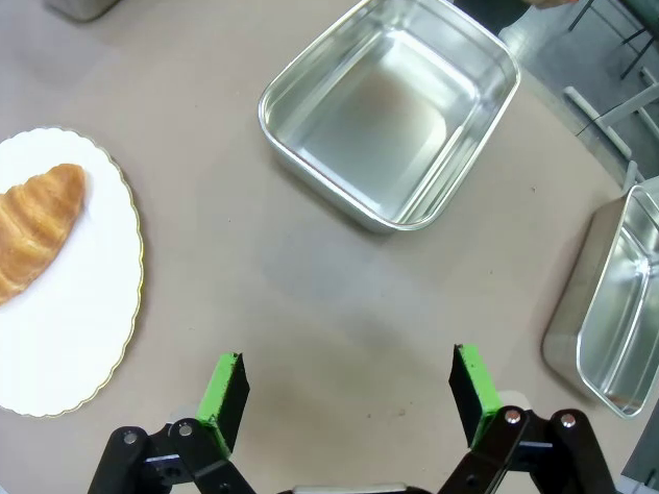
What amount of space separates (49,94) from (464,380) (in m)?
0.366

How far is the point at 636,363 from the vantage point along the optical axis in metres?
0.258

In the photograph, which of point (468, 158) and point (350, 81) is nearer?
point (468, 158)

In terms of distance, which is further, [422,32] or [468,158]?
[422,32]

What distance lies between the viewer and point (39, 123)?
242 millimetres

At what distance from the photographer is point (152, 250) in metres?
0.242

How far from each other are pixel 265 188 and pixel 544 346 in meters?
0.250

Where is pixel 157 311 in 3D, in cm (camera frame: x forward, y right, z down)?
(23.7, -11.7, 4.3)

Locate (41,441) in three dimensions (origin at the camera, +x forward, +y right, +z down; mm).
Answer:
(207, -230, 153)

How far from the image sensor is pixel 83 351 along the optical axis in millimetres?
215

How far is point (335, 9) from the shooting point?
290 millimetres

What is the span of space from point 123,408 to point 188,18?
1.045 feet

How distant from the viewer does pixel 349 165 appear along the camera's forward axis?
0.883ft

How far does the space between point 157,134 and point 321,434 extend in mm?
247

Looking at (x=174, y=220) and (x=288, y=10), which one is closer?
(x=174, y=220)

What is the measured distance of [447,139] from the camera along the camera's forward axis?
0.281m

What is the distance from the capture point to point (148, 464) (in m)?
0.082

